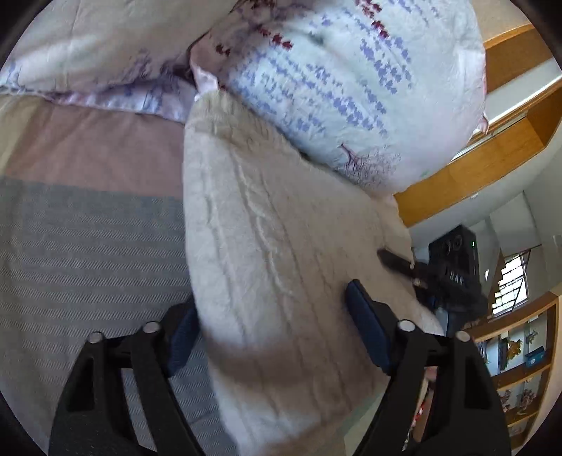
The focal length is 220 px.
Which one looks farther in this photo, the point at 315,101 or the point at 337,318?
the point at 315,101

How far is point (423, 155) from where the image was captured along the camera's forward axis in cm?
24.1

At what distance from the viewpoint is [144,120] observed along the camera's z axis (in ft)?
0.387

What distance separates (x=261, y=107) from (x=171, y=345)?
7.38 inches

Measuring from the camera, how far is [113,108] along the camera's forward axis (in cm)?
9.9

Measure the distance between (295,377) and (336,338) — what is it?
3.3 centimetres

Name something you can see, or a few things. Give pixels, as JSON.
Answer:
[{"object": "wooden headboard ledge", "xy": [492, 151]}, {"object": "beige cable-knit sweater", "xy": [274, 267]}, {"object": "striped bedspread", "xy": [88, 253]}]

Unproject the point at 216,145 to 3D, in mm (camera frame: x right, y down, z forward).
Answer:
(-38, -50, 117)

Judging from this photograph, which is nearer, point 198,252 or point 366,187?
point 198,252

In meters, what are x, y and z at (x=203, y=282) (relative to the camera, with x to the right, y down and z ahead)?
(-0.032, 0.022, 0.087)

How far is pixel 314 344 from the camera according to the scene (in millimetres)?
90

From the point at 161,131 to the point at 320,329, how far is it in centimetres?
16.3

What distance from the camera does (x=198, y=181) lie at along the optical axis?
10.6 centimetres

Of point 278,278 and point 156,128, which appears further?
point 156,128

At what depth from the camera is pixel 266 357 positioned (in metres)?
0.076

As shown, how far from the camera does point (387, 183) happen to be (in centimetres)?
30.5

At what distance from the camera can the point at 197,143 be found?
115 mm

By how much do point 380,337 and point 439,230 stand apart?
1881 mm
